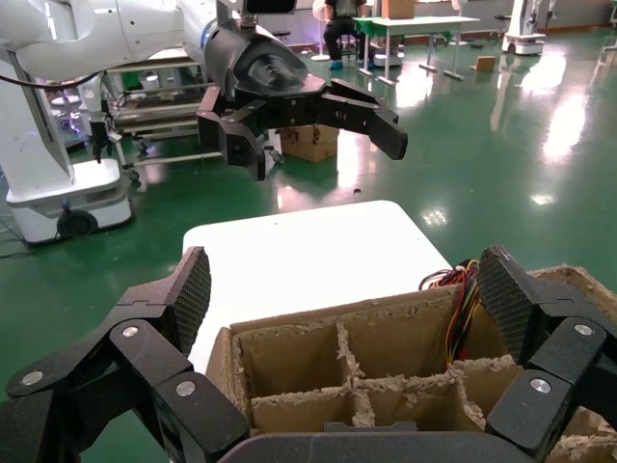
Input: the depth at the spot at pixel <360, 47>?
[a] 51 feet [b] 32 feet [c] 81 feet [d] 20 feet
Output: d
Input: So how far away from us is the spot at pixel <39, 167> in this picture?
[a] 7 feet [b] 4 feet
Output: a
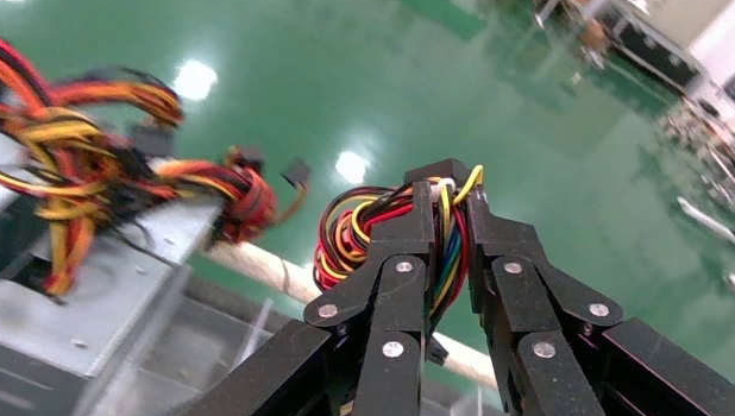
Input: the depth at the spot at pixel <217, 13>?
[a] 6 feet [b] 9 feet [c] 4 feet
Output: b
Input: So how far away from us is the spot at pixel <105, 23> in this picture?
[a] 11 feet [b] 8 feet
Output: b
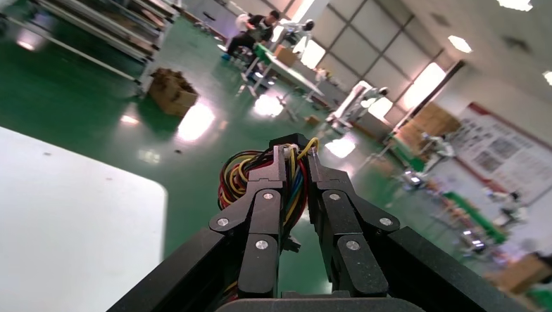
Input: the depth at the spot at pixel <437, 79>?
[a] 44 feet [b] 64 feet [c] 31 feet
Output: c
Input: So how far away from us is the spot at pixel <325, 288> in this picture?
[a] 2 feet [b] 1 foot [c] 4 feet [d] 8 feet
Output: d
